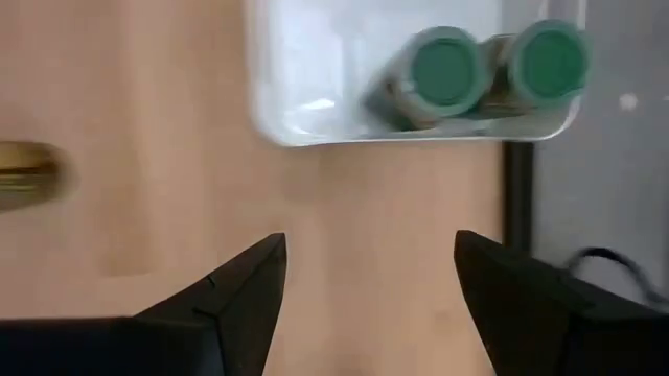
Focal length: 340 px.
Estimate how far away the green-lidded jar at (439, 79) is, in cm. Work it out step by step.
Physical span: about 4.3 cm
Edge pixels: (419, 34), (455, 114)
Apparent span = sqrt((455 - 419)^2 + (114 - 34)^2) = 88 px
Depth = focal length * physical span / apparent span = 340 * 4.3 / 88 = 16.6 cm
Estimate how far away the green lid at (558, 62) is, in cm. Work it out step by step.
Physical span: about 4.0 cm
Edge pixels: (510, 62), (587, 62)
Apparent span = 587 - 510 = 77 px
Depth = focal length * physical span / apparent span = 340 * 4.0 / 77 = 17.7 cm
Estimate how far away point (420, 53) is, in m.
0.166
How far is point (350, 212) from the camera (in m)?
0.288
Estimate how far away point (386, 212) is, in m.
0.290
